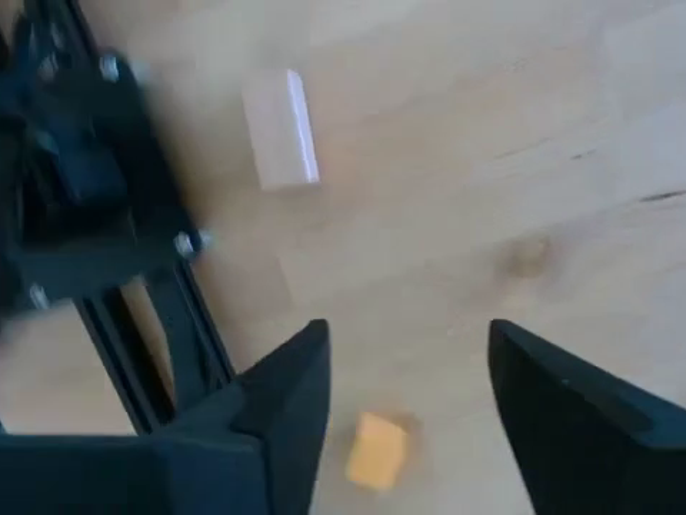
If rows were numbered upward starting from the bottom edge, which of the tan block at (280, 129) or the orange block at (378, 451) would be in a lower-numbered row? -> the orange block
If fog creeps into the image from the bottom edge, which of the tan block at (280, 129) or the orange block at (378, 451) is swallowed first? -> the orange block
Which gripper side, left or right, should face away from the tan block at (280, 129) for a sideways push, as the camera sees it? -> right
